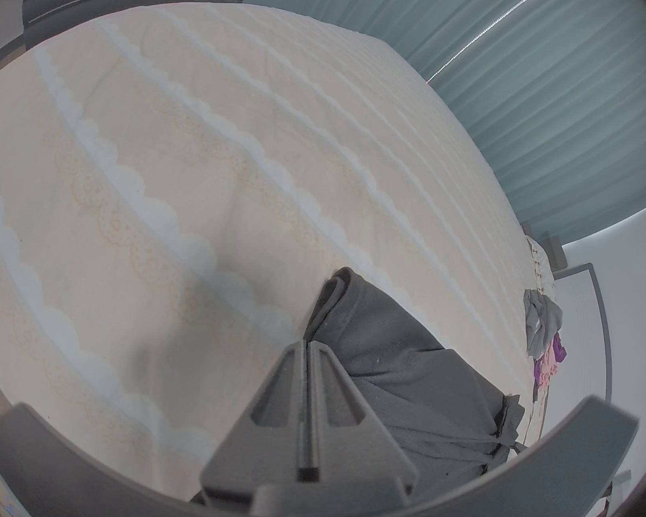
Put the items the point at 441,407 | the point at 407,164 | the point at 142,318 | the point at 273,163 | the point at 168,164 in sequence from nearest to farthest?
the point at 142,318 → the point at 168,164 → the point at 273,163 → the point at 441,407 → the point at 407,164

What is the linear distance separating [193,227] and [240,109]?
0.111 meters

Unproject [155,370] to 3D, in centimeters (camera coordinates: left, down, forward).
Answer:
(7.7, 5.4, 7.2)

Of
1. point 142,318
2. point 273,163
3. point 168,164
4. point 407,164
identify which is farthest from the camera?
point 407,164

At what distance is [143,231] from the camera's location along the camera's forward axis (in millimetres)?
82

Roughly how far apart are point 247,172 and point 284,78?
0.152 m

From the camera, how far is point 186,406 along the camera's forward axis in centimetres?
7.5

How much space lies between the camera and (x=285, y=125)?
0.504 ft

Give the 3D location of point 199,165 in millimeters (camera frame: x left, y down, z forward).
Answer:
(75, -57, 105)

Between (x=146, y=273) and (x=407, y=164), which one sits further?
(x=407, y=164)

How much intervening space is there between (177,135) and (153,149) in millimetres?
19

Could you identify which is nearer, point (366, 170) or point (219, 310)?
point (219, 310)

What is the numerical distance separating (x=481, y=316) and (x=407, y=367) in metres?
0.214

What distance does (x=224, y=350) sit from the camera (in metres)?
0.093

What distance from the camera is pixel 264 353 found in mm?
104

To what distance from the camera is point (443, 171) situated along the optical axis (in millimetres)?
337

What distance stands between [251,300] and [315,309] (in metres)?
0.040

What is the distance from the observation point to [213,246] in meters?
0.101

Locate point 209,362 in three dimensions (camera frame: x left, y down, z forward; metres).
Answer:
(0.055, 0.052, 0.087)

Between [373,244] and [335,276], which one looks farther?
[373,244]

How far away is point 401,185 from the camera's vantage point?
22.7cm

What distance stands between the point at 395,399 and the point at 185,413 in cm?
14.1

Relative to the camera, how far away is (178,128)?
0.102 m
